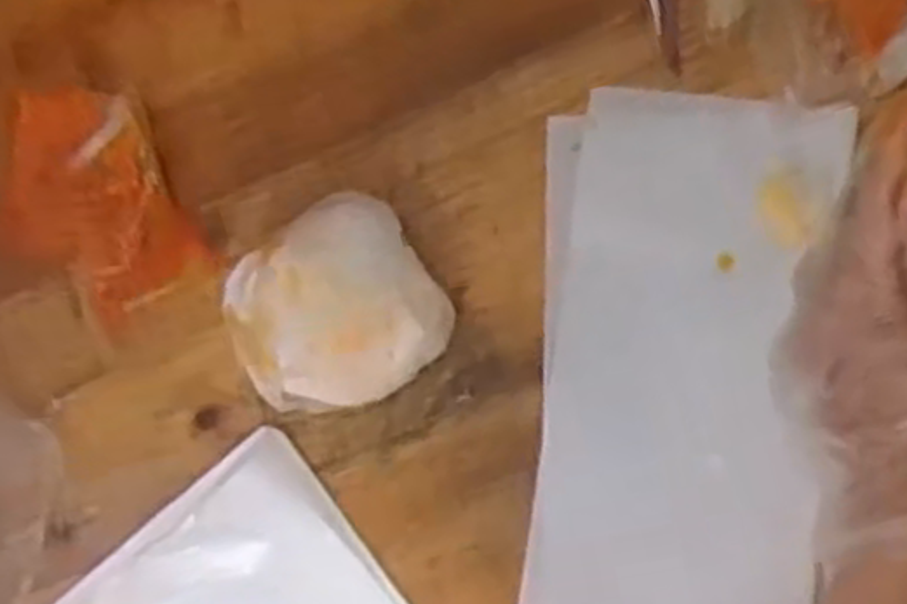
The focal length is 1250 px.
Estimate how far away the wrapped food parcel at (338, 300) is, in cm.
54.8
